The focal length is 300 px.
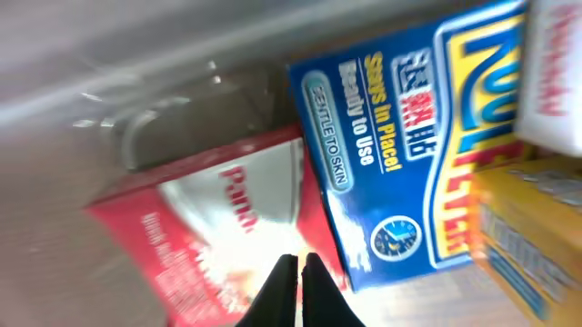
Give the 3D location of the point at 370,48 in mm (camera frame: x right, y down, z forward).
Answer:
(25, -37, 95)

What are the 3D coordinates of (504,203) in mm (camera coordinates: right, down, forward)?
(68, 13, 94)

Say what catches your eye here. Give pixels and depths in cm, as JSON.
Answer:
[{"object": "blue box", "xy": [400, 136], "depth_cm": 10.4}, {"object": "glossy red cardboard box", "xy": [219, 218], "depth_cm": 11.2}]

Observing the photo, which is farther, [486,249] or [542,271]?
[486,249]

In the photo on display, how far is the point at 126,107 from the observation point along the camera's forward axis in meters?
0.134

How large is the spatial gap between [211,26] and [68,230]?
0.425 feet

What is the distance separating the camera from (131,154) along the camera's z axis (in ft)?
0.462

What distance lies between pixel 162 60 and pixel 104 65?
0.086 ft

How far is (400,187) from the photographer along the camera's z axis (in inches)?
4.35

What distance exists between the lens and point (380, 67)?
9.6 centimetres

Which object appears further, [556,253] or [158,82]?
[158,82]

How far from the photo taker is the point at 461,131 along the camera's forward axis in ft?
0.342

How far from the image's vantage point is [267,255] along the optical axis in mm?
117

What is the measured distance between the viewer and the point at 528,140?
9.5 centimetres

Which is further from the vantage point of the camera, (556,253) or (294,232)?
(294,232)

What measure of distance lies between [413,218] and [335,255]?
0.113 ft

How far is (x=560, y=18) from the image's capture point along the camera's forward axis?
7.8 centimetres

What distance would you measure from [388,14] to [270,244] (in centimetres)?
10.6
